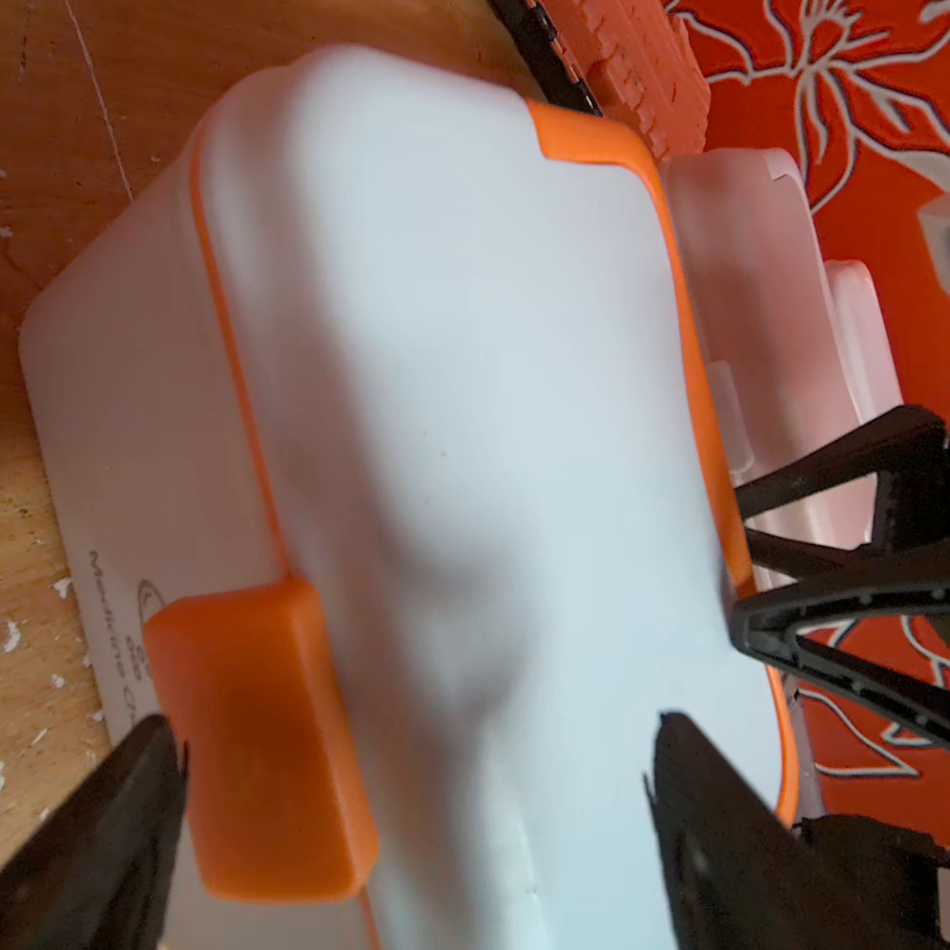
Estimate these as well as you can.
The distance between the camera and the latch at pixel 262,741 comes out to 10 centimetres.
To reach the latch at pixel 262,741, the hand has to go left.
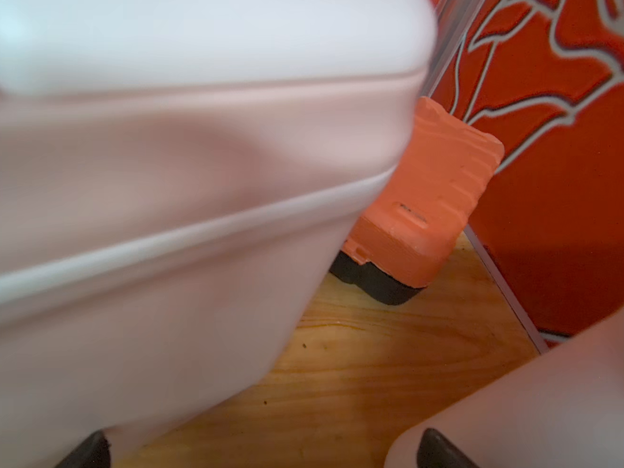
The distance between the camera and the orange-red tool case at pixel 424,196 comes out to 20 centimetres.
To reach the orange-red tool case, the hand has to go right.
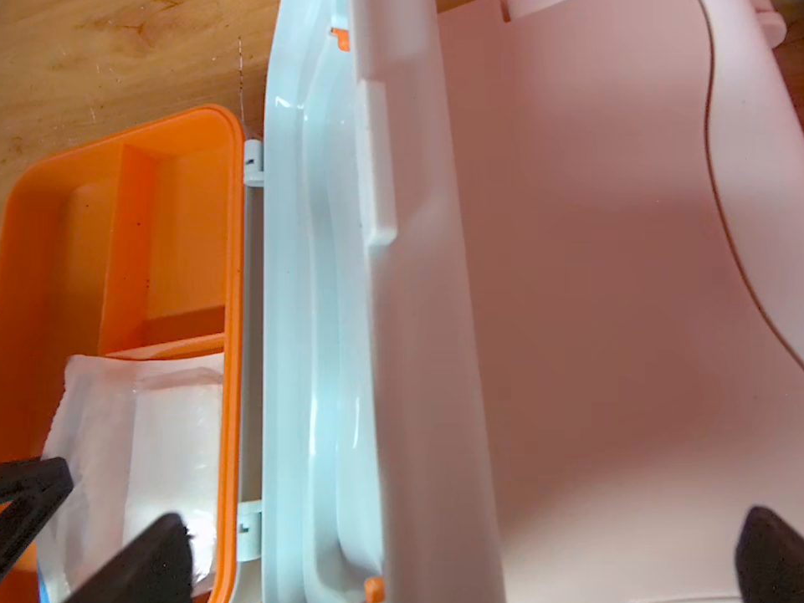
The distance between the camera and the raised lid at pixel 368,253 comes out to 11 centimetres.
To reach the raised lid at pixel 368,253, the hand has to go left.
